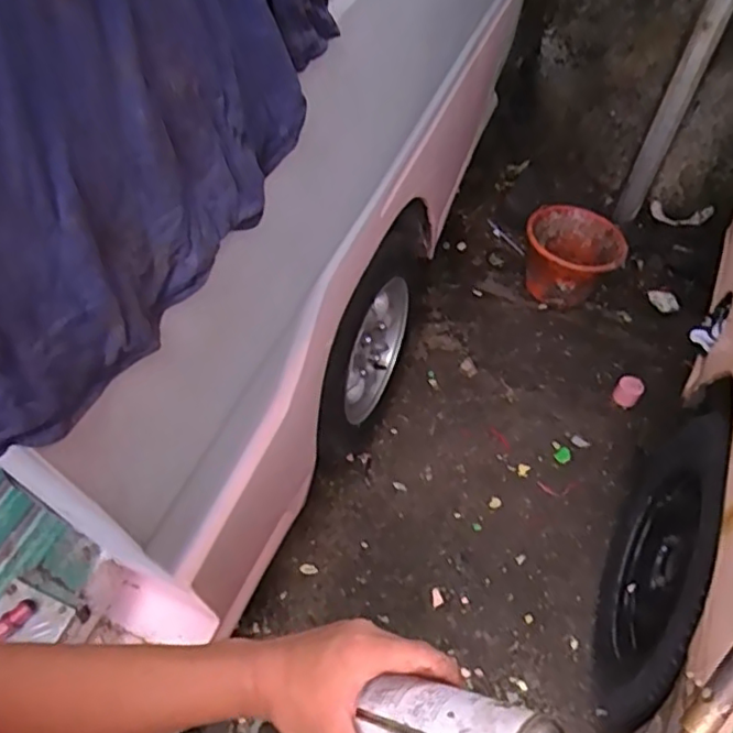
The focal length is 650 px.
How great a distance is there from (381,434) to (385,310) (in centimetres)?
34.8

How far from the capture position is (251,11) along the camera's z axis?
586 mm

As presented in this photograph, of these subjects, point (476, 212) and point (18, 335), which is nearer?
point (18, 335)

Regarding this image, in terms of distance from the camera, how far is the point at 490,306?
183.3cm

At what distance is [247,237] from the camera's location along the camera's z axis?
680mm

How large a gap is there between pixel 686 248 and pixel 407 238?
41.13 inches

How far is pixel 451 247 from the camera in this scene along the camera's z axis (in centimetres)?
193.7

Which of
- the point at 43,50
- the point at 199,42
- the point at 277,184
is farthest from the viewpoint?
the point at 277,184

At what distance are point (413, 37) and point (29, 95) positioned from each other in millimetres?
663

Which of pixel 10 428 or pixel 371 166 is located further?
pixel 371 166

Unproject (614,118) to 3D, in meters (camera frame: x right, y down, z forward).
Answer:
(0.699, -0.699, 1.836)

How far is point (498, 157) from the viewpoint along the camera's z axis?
2069 millimetres

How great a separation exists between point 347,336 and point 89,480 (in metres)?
0.615

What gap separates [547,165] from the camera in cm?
202.1

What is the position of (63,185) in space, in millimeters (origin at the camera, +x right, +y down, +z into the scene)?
(-214, -128, 460)

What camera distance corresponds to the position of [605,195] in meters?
1.987

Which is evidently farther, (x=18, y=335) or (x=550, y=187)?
(x=550, y=187)

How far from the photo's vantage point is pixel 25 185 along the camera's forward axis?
0.444 metres

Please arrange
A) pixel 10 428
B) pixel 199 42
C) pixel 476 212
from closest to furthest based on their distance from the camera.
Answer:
pixel 10 428 < pixel 199 42 < pixel 476 212

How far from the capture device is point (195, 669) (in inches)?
16.68

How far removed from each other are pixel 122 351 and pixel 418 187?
29.95 inches

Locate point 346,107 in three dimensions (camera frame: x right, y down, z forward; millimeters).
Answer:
(-25, -321, 808)

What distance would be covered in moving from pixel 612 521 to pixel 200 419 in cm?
106.1
